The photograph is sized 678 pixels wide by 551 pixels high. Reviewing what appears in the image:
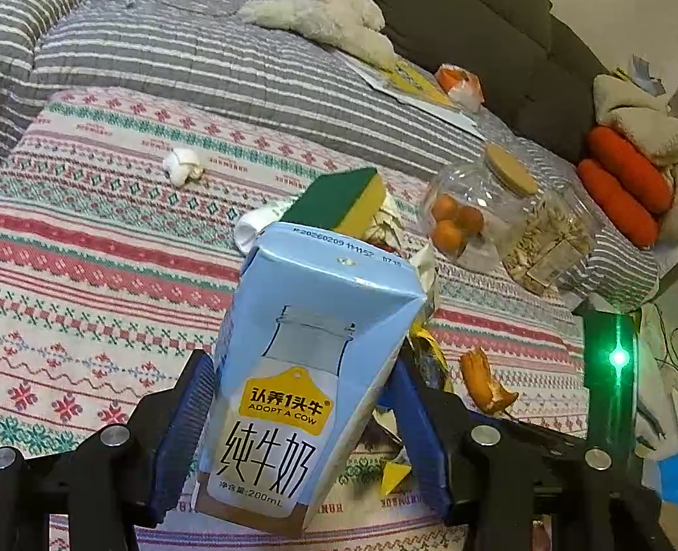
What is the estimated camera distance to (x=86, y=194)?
0.890 ft

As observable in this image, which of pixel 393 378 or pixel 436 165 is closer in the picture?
pixel 393 378

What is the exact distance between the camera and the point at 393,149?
1.746 feet

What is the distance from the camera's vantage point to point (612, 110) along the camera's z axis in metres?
1.039

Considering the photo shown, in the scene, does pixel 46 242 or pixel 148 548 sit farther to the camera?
pixel 46 242

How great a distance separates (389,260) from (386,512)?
202 millimetres

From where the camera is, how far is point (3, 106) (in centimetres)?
32.5

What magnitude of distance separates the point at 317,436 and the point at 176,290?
192 mm

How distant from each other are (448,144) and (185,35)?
0.411 metres

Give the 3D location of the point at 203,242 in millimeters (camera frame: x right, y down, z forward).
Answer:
(-107, -26, 307)

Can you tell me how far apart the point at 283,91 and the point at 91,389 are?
0.405 metres

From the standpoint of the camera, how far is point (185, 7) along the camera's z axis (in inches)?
19.60

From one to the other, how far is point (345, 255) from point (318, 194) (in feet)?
0.702

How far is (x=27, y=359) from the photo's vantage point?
0.179 m

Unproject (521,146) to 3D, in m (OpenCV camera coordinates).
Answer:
(0.480, -0.326, 0.928)

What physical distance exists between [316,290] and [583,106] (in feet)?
4.683

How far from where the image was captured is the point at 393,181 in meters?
0.516

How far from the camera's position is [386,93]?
0.548 metres

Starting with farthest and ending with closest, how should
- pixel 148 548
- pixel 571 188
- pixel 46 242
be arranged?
pixel 571 188 > pixel 46 242 > pixel 148 548

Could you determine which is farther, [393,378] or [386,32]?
[386,32]

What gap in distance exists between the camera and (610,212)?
1007mm

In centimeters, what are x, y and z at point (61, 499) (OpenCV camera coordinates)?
(-5.6, 4.8, 5.9)

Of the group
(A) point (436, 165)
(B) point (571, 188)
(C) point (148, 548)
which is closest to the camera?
(C) point (148, 548)
